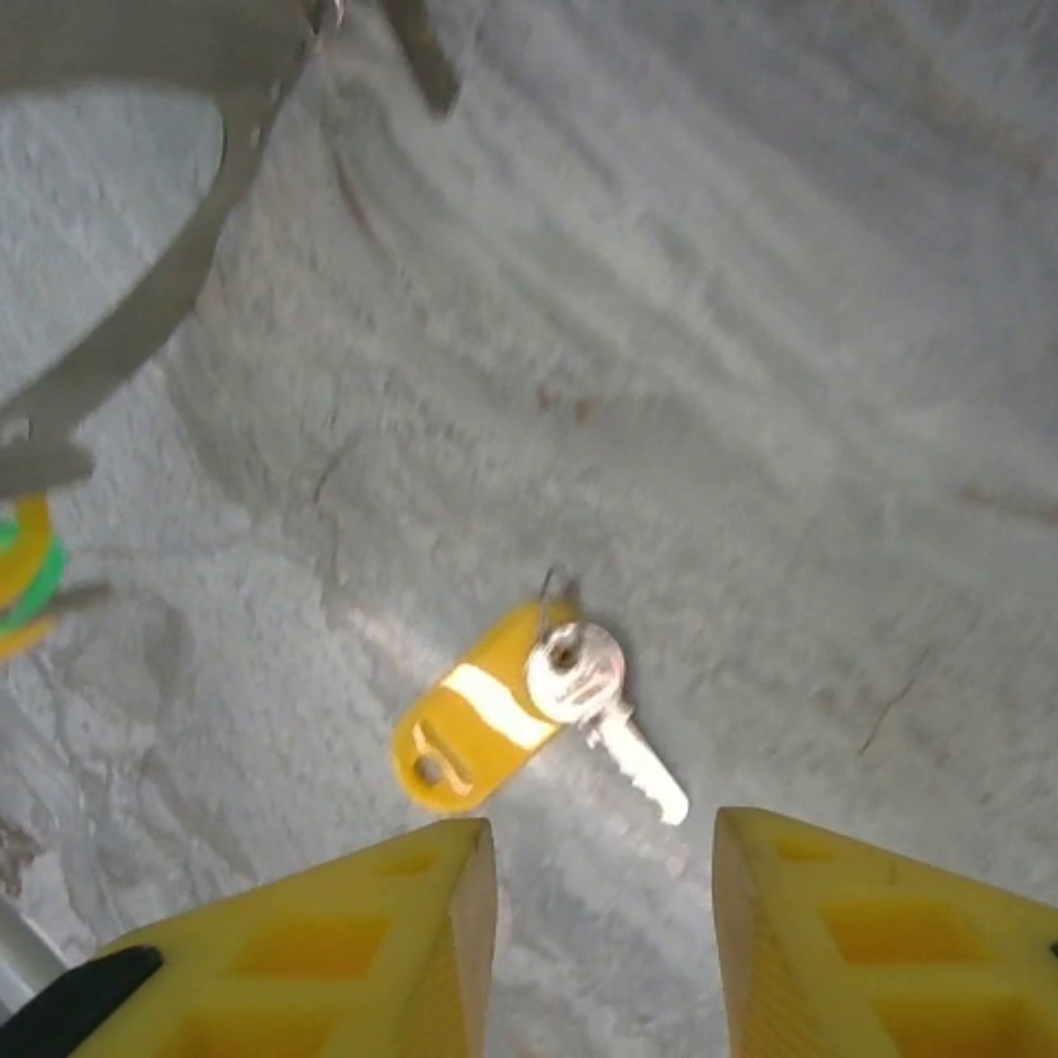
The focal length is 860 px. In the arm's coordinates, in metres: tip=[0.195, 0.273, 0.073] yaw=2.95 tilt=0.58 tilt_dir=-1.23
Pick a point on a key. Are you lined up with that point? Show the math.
Key: pixel (580, 673)
Spot straight below the gripper: (710, 748)
Offset right in the picture ~ -0.022 m
Offset up in the picture ~ 0.013 m
Picture right, in the arm's axes = (cos(yaw), sin(yaw)) = (cos(2.95), sin(2.95)) = (-0.982, 0.190)
Picture up, in the arm's axes = (-sin(yaw), cos(yaw)) = (-0.190, -0.982)
Move = offset right * picture right + offset up * picture up = -0.022 * (-0.982, 0.190) + 0.013 * (-0.190, -0.982) = (0.019, -0.017) m
New position = tip + move = (0.195, 0.273) + (0.019, -0.017) = (0.214, 0.256) m
Distance to move = sqrt(0.019**2 + (-0.017)**2) = 0.025 m
Lined up (within 0.02 m)? 0.025 >= 0.02, so no
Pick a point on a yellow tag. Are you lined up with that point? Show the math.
Yellow tag: pixel (466, 735)
Spot straight below the gripper: (710, 748)
Offset right in the picture ~ -0.045 m
Offset up in the picture ~ 0.001 m
Picture right, in the arm's axes = (cos(yaw), sin(yaw)) = (cos(2.95), sin(2.95)) = (-0.982, 0.190)
Picture up, in the arm's axes = (-sin(yaw), cos(yaw)) = (-0.190, -0.982)
Move = offset right * picture right + offset up * picture up = -0.045 * (-0.982, 0.190) + 0.001 * (-0.190, -0.982) = (0.044, -0.010) m
New position = tip + move = (0.195, 0.273) + (0.044, -0.010) = (0.239, 0.263) m
Distance to move = sqrt(0.044**2 + (-0.010)**2) = 0.045 m
Lined up (within 0.02 m)? 0.045 >= 0.02, so no
